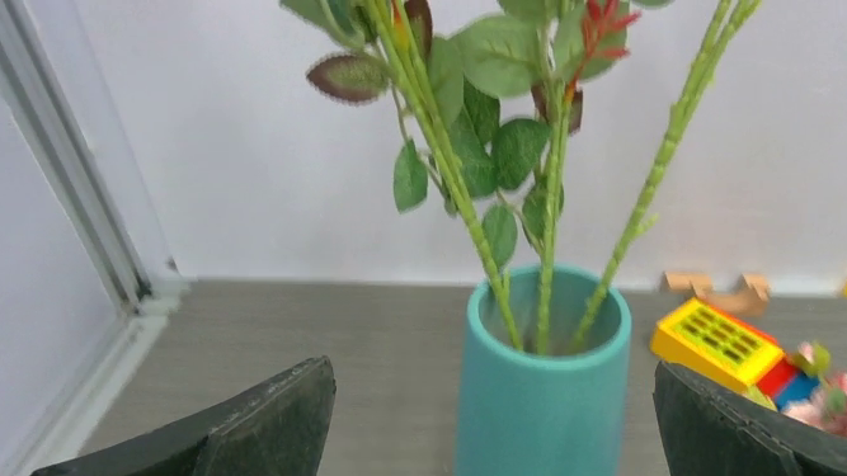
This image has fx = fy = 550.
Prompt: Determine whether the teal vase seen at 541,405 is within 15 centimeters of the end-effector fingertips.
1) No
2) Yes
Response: 2) Yes

